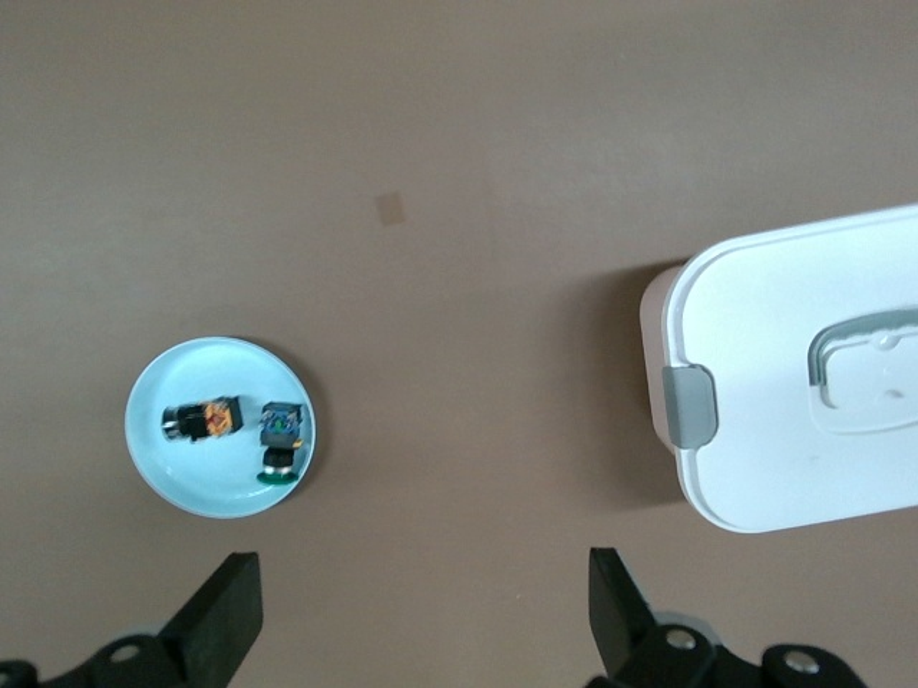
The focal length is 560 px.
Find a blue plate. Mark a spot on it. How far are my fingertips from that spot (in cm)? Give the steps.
Where the fingertips would meet: at (428, 560), depth ≈ 16.4 cm
Blue plate: at (208, 476), depth ≈ 57.6 cm
Forward = object depth - fingertip depth = 57.6 - 16.4 = 41.2 cm
Right of the fingertips ≈ -25.5 cm
Down from the fingertips ≈ 7.0 cm
Straight-line distance = sqrt(forward^2 + right^2 + down^2) = sqrt(41.2^2 + (-25.5)^2 + 7.0^2) = 49.0 cm
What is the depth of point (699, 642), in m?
0.102
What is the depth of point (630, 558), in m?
0.608
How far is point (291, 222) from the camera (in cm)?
54.1
